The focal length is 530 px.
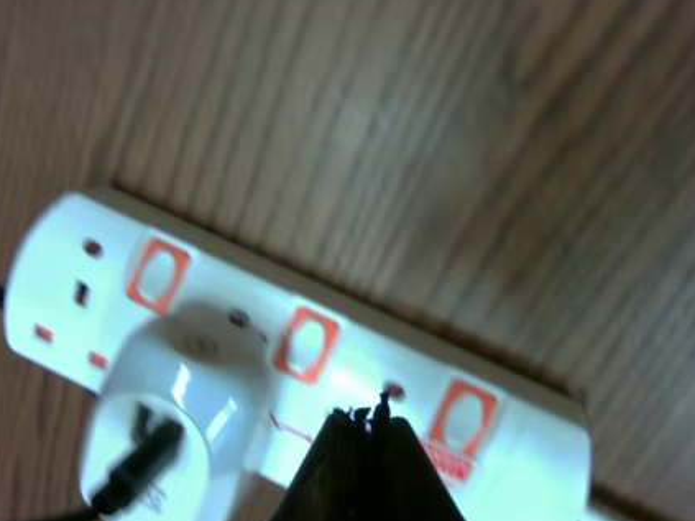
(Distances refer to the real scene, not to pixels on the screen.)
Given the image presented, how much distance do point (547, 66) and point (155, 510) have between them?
17.1cm

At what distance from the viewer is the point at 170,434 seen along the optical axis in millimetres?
144

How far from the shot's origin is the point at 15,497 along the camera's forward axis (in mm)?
259

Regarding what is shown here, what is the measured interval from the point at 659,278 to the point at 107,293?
17.9 cm

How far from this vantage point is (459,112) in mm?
162

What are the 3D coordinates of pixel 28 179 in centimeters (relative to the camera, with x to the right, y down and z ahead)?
(-12.1, -3.1, 20.9)

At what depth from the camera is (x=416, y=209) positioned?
0.174 metres

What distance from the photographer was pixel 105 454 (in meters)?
0.159

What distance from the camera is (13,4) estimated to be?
0.627 ft

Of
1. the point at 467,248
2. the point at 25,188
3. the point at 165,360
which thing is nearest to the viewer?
the point at 165,360

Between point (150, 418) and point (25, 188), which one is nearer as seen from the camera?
point (150, 418)

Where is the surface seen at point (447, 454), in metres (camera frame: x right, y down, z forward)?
(0.032, 0.061, 0.168)

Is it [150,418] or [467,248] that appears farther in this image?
[467,248]

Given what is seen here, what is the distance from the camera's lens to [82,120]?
0.643 feet

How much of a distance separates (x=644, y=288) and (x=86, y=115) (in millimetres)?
200

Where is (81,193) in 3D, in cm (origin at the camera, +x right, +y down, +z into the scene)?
(-9.0, -2.3, 18.6)

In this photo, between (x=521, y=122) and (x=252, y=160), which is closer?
(x=521, y=122)

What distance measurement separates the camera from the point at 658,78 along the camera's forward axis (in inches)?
5.74

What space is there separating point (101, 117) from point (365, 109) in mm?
97

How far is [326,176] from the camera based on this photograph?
179mm

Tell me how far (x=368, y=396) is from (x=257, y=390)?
0.037 metres

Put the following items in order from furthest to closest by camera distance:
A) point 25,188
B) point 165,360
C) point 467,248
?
point 25,188, point 467,248, point 165,360

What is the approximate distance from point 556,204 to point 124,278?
142 millimetres
